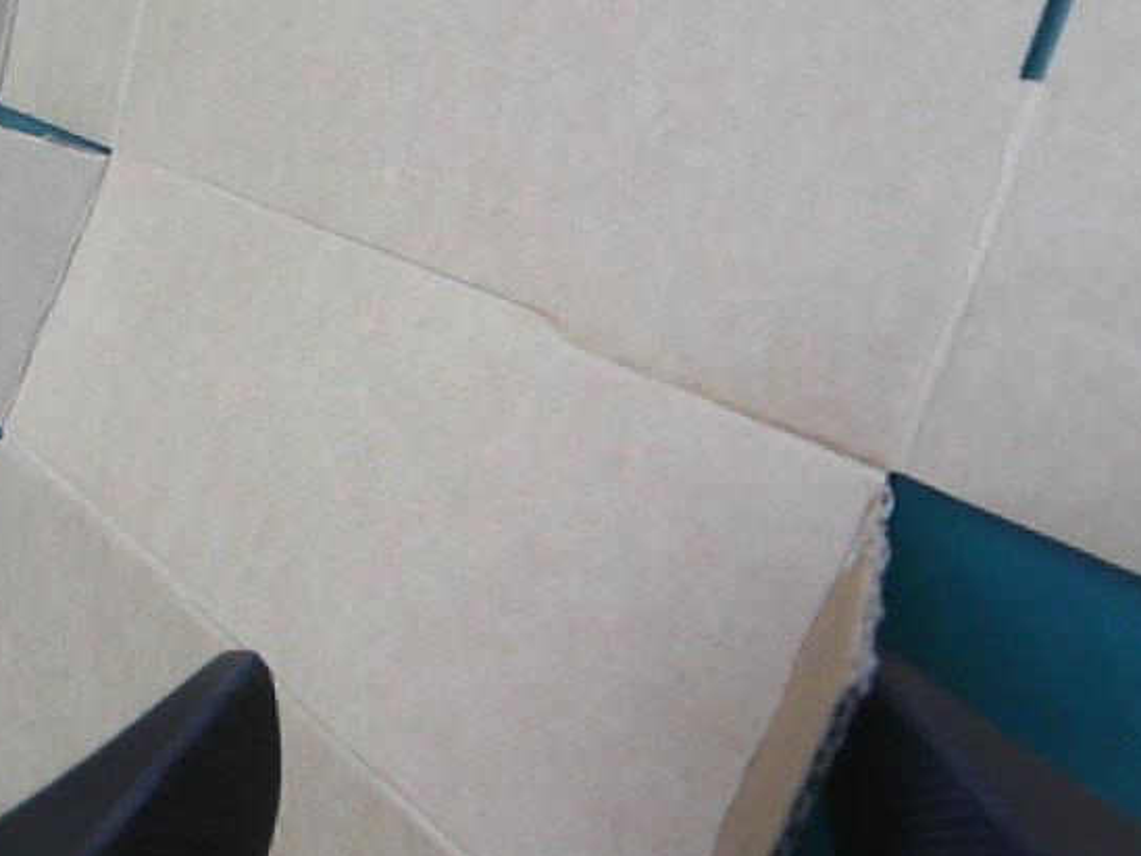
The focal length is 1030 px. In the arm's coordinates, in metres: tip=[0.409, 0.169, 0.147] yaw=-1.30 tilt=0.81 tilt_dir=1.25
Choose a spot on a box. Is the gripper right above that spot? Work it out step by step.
Box: at (492, 375)
Where the gripper would land: (813, 661)
Offset right in the image ≈ -0.076 m
Offset up in the image ≈ 0.053 m
Image right, in the arm's axes = (cos(yaw), sin(yaw)) = (cos(-1.30), sin(-1.30)) = (0.267, -0.964)
Image up, in the arm's axes = (-sin(yaw), cos(yaw)) = (0.964, 0.267)
Move = offset right × image right + offset up × image up = -0.076 × (0.267, -0.964) + 0.053 × (0.964, 0.267) = (0.031, 0.087) m
Target = tip + move = (0.409, 0.169) + (0.031, 0.087) = (0.440, 0.256) m
Length of the move = √(0.031² + 0.087²) = 0.092 m
Lined up (within 0.02 m)? 0.092 ≥ 0.02, so no
